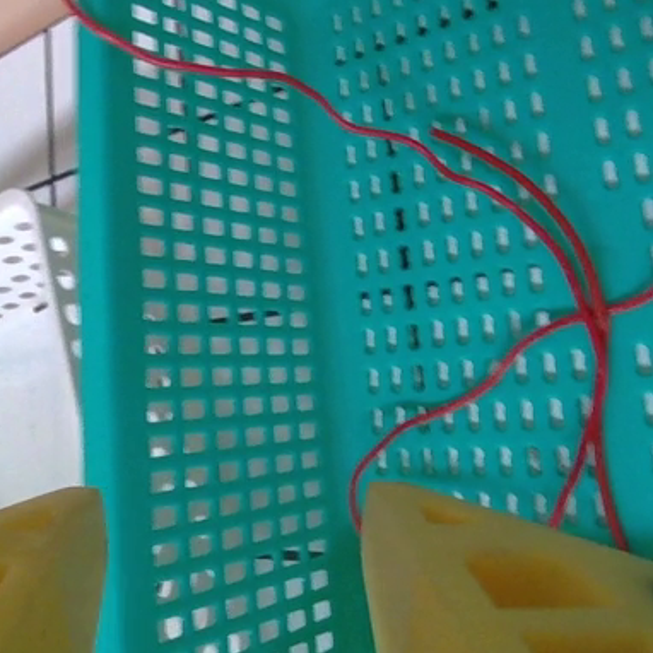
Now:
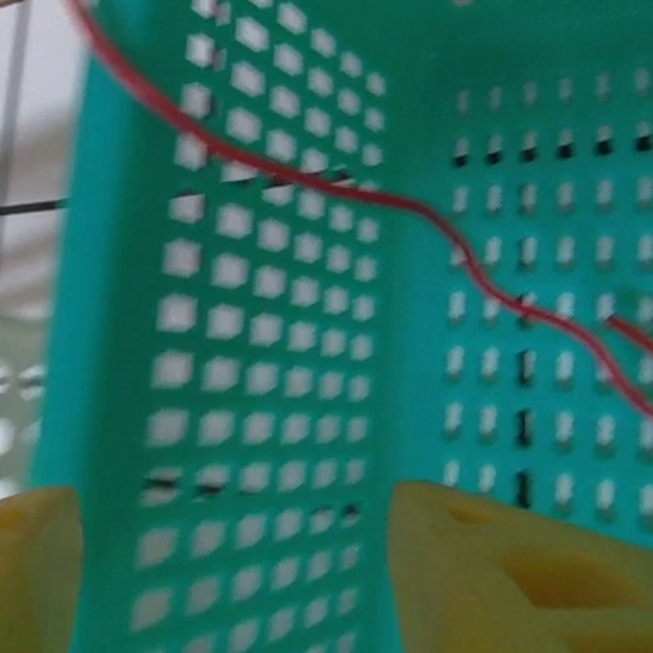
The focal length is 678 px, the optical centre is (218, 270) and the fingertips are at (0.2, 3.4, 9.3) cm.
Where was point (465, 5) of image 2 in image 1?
out of view
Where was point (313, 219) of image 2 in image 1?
[235, 108]
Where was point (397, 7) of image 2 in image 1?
out of view
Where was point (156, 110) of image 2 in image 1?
[117, 46]
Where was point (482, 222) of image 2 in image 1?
[358, 96]
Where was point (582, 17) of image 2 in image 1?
out of view
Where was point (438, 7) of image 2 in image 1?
out of view
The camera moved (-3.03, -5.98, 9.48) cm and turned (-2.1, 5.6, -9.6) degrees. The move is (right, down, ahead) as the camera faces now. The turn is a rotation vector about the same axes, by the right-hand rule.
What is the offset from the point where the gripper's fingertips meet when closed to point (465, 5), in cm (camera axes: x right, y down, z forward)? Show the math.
Same point in image 1: out of view, so can't triangulate
Depth by eye ≈ 18.3 cm
Right of the camera = (x - centre x) × depth / focal length = (465 - 218) × 18.3 / 678 = 6.7 cm
Down from the camera = (y - centre y) × depth / focal length = (5 - 270) × 18.3 / 678 = -7.2 cm
From the fingertips = (right, down, depth) - fingertips = (6.7, -7.2, 18.3) - (0.2, 3.4, 9.3) = (6.5, -10.6, 9.0) cm
Would the fingertips close on that exact spot? no
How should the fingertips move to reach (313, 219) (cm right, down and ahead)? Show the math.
Same point in image 1: (235, 108)
Lens distortion: small
With the camera's turn undone = (235, 108) rotated by (2.1, -5.6, 9.6) degrees = (198, 81)
Disparity in y = 81 - 219 = -138 px
Pixels from centre = 81 - 270 = -189 px
Depth = (focal length × move down - pixels from centre × move ahead) / disparity = (678 × (-5.98) - (-189) × 9.48) / (-138) = (-4054.44 - (-1791.72)) / (-138) = -2262.72 / (-138) = 16.4 cm
Right of the camera = (x - centre x) × depth / focal length = (313 - 218) × 16.4 / 678 = 2.3 cm
Down from the camera = (y - centre y) × depth / focal length = (219 - 270) × 16.4 / 678 = -1.2 cm
From the fingertips = (right, down, depth) - fingertips = (2.3, -1.2, 16.4) - (0.2, 3.4, 9.3) = (2.1, -4.6, 7.1) cm
Would the fingertips close on that exact spot? no
